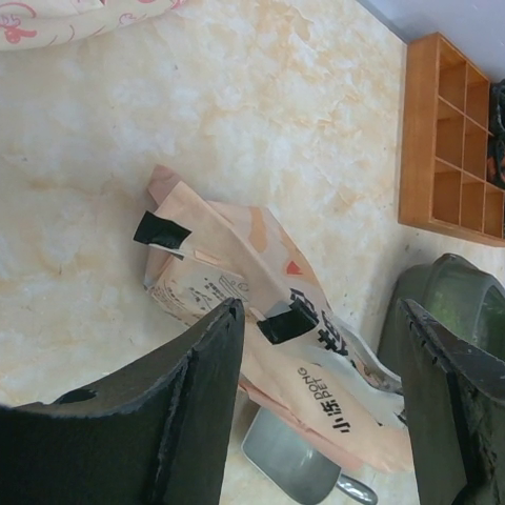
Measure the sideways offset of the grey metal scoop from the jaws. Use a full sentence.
Taken left-right from the claw, the grey metal scoop is located 1.5 inches to the left.
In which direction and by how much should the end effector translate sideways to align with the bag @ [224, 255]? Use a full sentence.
Laterally, the bag @ [224, 255] lies away from the gripper tips by 2.1 inches to the left.
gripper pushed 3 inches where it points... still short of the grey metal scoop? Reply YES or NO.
NO
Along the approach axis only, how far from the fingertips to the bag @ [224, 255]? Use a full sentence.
Measured along the approach axis, the fingertips are short of the bag @ [224, 255] by 3.2 inches.
